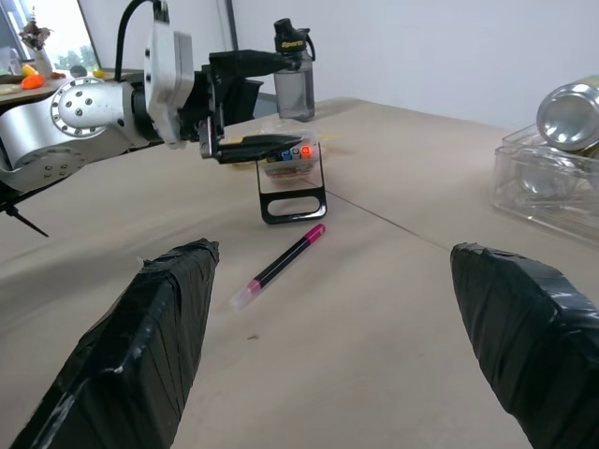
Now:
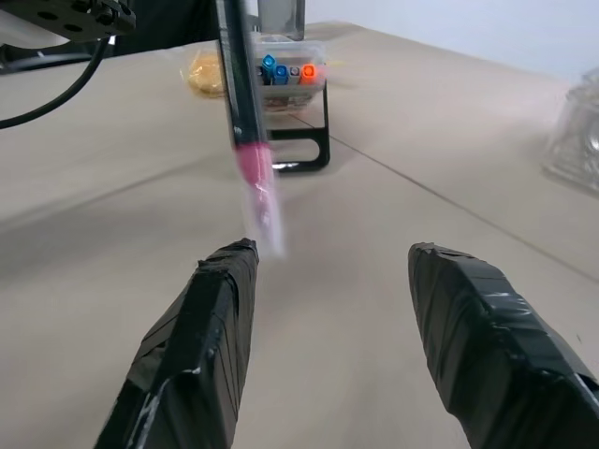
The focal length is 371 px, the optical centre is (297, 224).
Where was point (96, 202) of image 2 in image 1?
[162, 249]
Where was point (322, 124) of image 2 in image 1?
[321, 184]
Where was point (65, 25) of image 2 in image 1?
moved
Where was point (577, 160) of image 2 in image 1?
[517, 198]
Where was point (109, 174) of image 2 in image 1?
[169, 230]
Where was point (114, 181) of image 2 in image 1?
[173, 234]
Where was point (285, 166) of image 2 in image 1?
[294, 216]
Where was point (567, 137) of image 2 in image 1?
[504, 181]
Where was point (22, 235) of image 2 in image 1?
[116, 272]
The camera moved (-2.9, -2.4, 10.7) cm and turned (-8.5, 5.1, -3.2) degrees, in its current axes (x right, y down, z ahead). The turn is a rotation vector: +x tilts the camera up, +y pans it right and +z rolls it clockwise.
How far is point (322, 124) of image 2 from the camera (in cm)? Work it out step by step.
Same point in image 1: (321, 184)
Lens distortion: small
Without the rotation = (321, 184) rotated by (8.5, -5.1, 3.2) degrees = (292, 128)
Parallax in x = 292 − 322 = -30 px
Pixels from centre = 292 − 297 = -5 px
Depth = (focal length × move right − pixels from centre × move ahead) ÷ parallax = (371 × (-2.9) − (-5) × 10.7) ÷ (-30) = (-1075.9 − (-53.5)) ÷ (-30) = -1022.4 ÷ (-30) = 34.1 cm
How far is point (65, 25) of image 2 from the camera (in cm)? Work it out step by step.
Same point in image 1: it moved, so can't triangulate
Estimated depth ≈ 13.0 cm
